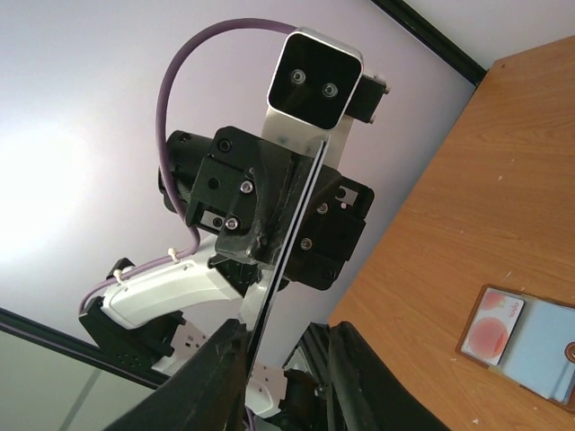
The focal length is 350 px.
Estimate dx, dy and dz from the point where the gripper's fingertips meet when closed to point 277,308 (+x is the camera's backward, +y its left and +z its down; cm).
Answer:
(-78.2, 2.6, 20.3)

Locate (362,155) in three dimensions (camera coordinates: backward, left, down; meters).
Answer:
(-0.842, -0.180, -0.139)

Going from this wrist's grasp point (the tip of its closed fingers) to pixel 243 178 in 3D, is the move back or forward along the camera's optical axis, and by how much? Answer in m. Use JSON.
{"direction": "forward", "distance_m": 0.097}

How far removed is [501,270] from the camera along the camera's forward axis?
0.486 metres

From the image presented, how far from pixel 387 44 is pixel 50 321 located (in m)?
0.982

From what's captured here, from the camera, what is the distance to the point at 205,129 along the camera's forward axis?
2.494 ft

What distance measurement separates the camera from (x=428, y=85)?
835 mm

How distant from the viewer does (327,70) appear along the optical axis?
0.580ft

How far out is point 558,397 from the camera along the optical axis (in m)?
0.348

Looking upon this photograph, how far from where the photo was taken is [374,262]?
30.70 inches

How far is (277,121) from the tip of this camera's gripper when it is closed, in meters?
0.131

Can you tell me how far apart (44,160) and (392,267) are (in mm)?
735

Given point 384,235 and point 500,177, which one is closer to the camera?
point 500,177

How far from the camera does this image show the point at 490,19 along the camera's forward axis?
693 mm

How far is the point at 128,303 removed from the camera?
39.6cm

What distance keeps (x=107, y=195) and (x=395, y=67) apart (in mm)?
705

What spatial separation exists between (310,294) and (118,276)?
0.555 metres

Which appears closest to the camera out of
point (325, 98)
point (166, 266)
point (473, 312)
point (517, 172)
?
point (325, 98)

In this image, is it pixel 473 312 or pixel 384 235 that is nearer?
pixel 473 312

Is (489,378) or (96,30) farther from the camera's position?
(96,30)

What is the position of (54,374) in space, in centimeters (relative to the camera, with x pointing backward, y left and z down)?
(-83.4, 55.8, 38.7)

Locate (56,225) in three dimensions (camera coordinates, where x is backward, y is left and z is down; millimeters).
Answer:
(-731, 485, 25)

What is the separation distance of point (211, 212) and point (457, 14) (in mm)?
776

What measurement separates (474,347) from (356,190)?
14.42 inches

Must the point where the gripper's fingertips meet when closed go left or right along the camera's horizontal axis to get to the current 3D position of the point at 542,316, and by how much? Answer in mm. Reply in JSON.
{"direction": "right", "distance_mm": 290}

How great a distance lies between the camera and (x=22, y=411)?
838 mm

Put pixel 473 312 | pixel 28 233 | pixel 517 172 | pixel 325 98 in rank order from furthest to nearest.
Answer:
pixel 28 233, pixel 517 172, pixel 473 312, pixel 325 98
